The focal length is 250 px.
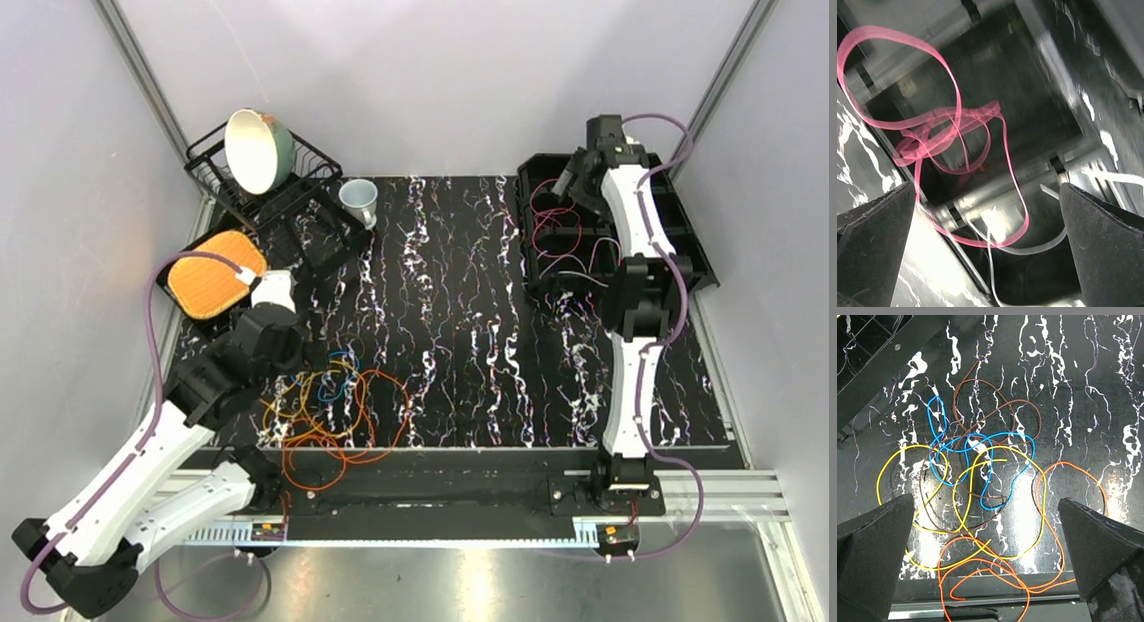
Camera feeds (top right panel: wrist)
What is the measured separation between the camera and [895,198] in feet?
0.391

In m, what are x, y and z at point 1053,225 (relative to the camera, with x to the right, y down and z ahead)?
(0.070, 0.080, 0.276)

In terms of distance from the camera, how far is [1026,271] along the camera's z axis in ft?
0.874

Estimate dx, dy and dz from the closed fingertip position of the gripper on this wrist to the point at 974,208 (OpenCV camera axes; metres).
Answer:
(-0.011, 0.022, 0.047)

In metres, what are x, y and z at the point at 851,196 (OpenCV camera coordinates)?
(-0.169, 0.053, 0.303)

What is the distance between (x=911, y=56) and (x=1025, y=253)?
0.775ft

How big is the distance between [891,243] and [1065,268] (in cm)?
19.4

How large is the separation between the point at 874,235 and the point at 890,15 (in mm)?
223

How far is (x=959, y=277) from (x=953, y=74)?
244 mm

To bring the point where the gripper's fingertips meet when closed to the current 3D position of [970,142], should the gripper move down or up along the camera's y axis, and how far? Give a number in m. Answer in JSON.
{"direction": "up", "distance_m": 0.032}

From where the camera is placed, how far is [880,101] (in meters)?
0.206

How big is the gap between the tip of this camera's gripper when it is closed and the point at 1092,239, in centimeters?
6.6

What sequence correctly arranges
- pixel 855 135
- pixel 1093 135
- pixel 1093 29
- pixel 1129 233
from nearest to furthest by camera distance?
pixel 1129 233
pixel 1093 135
pixel 1093 29
pixel 855 135

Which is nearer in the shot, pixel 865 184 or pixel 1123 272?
pixel 1123 272

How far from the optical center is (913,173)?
23.4cm

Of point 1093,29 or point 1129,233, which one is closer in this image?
point 1129,233

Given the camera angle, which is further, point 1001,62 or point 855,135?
point 855,135

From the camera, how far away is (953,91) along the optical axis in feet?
0.820

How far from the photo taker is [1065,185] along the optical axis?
0.139 m

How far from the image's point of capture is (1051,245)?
0.283 m

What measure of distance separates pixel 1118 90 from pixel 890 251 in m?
0.229

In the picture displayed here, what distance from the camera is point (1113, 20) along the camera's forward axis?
14.8 cm

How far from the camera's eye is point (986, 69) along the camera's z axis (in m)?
0.240

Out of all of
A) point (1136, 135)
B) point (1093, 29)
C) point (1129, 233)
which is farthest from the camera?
point (1136, 135)

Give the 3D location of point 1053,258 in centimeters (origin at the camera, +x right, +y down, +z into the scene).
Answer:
(6.9, 11.4, 27.0)

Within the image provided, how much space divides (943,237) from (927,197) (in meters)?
0.055

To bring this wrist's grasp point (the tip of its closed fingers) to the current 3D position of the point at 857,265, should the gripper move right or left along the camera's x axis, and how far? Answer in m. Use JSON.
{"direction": "left", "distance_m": 0.043}
